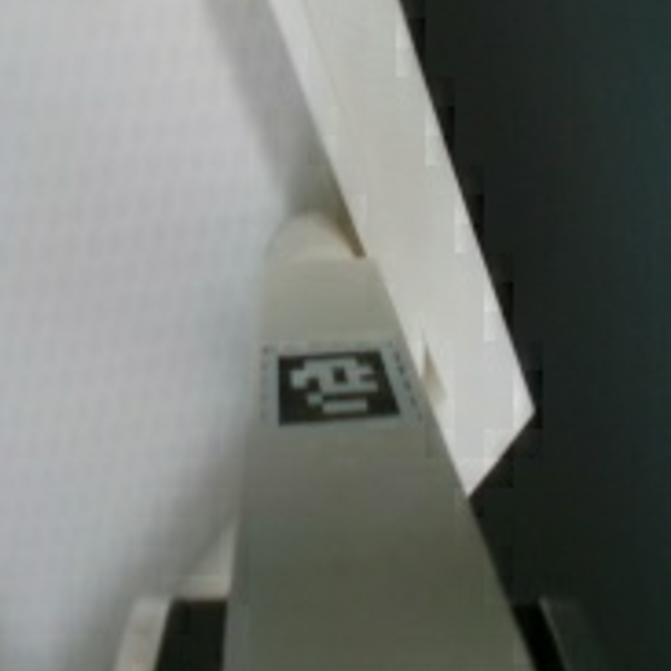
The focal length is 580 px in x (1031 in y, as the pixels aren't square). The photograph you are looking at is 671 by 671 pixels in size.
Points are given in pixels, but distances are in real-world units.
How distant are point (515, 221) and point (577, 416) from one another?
0.048 metres

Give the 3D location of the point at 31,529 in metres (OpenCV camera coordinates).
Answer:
(-0.096, 0.035, 0.180)

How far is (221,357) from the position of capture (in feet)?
0.590

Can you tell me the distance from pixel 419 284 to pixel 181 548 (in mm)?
92

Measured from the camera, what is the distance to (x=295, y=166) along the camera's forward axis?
6.79 inches

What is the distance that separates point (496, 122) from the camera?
18.4 cm

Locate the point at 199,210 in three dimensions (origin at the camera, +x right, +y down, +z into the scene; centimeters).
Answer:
(-4.0, -2.1, 17.1)

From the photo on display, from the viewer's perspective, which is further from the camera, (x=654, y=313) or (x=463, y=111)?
(x=654, y=313)

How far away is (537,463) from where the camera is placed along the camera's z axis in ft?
0.679

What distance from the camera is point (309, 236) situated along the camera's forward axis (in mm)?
164

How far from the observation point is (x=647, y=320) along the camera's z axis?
204 millimetres

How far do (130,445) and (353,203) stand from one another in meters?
0.085

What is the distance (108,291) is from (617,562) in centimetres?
18.7

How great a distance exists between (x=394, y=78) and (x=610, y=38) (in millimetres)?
82

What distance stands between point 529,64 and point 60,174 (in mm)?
142

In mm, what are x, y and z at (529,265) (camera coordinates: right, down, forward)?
(64, -13, 194)

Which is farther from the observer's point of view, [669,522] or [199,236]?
[669,522]

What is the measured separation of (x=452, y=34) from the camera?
0.581ft

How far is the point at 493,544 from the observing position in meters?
0.210

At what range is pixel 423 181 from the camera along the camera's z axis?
15.4cm

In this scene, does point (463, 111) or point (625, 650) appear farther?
point (625, 650)

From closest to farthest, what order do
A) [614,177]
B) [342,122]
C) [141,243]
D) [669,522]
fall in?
[342,122] → [141,243] → [614,177] → [669,522]

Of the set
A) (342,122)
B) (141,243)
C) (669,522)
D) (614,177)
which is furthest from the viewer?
(669,522)
